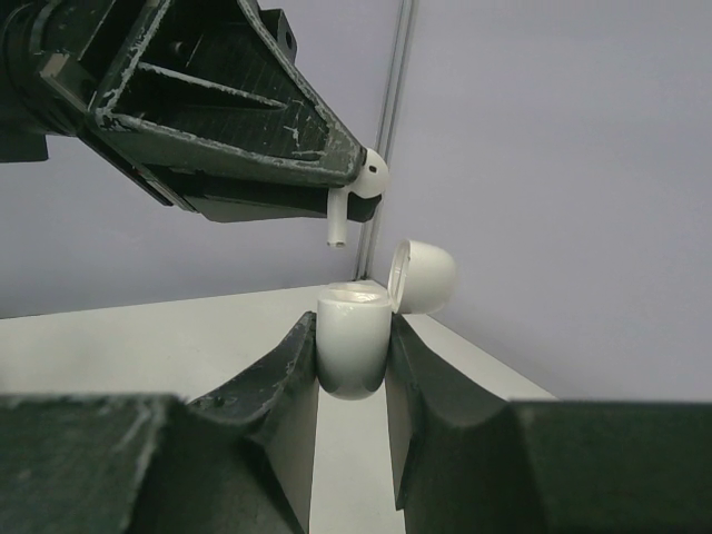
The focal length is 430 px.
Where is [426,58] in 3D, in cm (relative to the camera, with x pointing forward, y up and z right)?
(84.7, 41.6, 13.6)

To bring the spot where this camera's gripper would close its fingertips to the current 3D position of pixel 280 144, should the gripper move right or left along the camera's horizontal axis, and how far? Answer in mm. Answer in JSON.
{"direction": "left", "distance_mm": 22}

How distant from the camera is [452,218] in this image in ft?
2.691

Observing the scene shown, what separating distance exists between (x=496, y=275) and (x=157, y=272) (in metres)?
0.608

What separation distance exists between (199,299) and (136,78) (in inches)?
26.14

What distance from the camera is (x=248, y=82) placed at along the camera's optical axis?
0.472 feet

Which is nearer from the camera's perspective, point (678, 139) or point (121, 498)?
point (121, 498)

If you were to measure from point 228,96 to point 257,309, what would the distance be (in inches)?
25.58

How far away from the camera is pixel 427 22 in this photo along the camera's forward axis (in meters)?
0.838

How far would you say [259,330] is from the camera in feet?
2.267

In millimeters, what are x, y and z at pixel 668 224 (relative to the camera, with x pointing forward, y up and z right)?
(537, 58, 389)

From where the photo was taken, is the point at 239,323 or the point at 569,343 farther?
the point at 239,323

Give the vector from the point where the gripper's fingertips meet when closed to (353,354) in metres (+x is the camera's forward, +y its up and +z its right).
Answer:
(-0.037, -0.004, 0.000)

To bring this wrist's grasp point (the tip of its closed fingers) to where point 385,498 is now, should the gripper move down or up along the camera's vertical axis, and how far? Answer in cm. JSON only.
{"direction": "down", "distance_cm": 20.8}

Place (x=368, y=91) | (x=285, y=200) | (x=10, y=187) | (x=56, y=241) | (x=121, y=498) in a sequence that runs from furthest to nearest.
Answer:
1. (x=368, y=91)
2. (x=56, y=241)
3. (x=10, y=187)
4. (x=285, y=200)
5. (x=121, y=498)

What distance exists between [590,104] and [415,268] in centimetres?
62.2

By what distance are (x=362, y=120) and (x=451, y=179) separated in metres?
0.236

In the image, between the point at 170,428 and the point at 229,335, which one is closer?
the point at 170,428

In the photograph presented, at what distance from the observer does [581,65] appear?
0.609 metres

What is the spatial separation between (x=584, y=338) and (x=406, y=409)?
0.638 meters

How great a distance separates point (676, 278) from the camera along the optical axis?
0.534 m

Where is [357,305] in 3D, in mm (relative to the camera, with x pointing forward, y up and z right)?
(111, -9, 0)

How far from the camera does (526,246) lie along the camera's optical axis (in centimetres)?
69.8

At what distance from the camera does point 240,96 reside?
0.137m

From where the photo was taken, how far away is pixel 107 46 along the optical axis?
14.4 cm

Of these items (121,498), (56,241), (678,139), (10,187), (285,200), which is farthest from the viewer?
(56,241)

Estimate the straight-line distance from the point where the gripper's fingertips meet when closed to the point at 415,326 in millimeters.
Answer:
669
